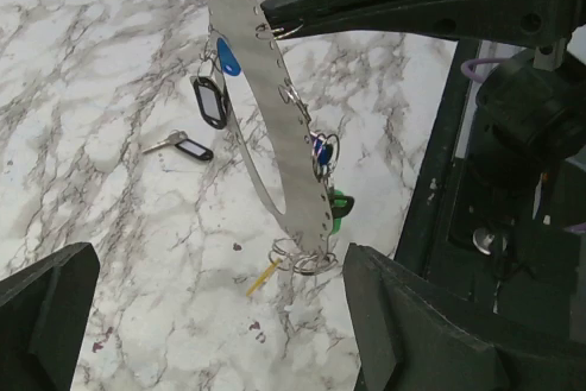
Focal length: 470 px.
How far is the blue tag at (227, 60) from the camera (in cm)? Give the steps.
Physical span ≈ 2.0 cm
Endpoints: (217, 40), (235, 75)
Span in the image = √((235 - 217)² + (75 - 40)²) = 39 px
Distance = focal length · physical span / span in the image = 470 · 2.0 / 39 = 24.1 cm
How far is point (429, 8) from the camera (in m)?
0.200
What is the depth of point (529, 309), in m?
0.402
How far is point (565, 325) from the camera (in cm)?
39.3
